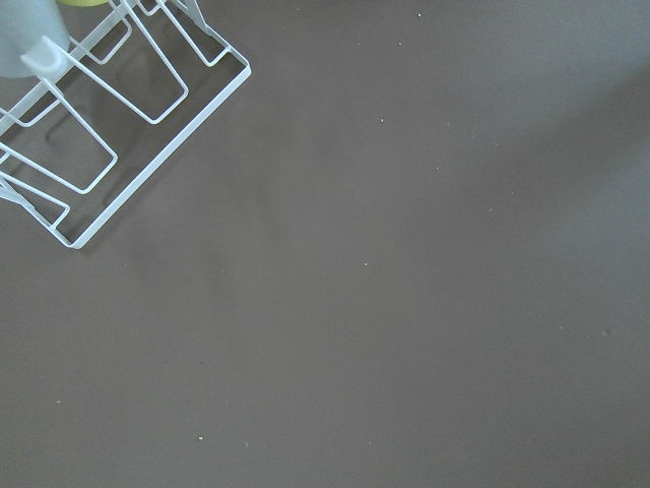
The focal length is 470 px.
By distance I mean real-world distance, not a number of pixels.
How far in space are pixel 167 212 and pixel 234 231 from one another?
0.062m

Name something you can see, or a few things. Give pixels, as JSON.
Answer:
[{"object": "white wire rack", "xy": [102, 131]}]

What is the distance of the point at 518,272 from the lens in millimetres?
413

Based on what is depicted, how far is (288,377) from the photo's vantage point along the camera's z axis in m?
0.399

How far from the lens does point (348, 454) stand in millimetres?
391

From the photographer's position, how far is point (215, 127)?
429mm

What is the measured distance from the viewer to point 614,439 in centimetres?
39.4

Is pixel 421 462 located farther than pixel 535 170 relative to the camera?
No

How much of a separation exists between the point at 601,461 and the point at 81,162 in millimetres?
516

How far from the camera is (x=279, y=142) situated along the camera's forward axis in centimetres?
42.8

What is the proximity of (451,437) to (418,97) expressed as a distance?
300 millimetres

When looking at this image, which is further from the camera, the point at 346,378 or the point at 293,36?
the point at 293,36

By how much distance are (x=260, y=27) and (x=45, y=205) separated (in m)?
0.253

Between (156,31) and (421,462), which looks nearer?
(421,462)

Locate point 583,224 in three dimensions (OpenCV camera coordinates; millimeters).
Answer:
(229, -20, 419)

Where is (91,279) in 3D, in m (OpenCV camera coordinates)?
(-0.203, 0.028, 0.410)

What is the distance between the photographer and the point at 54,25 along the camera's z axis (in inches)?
10.77

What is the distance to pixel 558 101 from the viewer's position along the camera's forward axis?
0.435 metres
